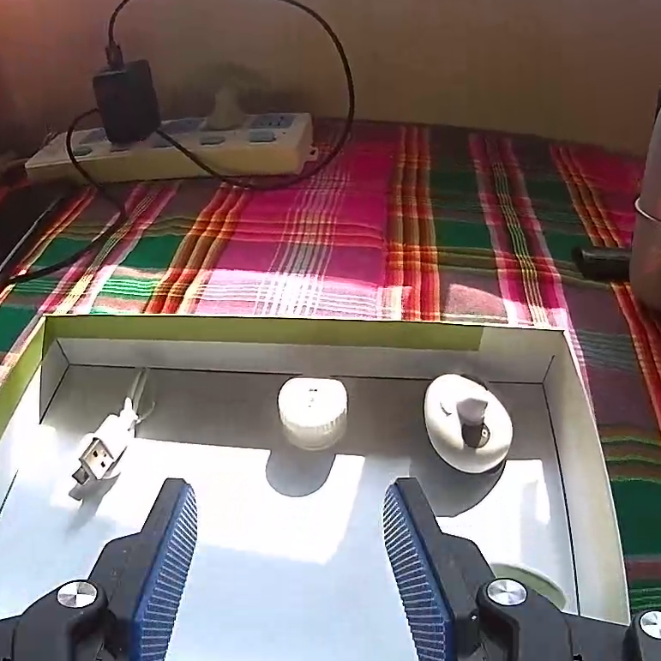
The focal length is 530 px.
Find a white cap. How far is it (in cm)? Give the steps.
Location: (310, 402)
Edges: (312, 378), (312, 450)
Size in the image = 450 - 378 = 72 px
True size: about 2.9 cm
Depth = focal length * true size / size in the image = 530 * 2.9 / 72 = 21.3 cm
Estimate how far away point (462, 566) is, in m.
0.086
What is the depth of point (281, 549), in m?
0.186
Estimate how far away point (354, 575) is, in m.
0.176
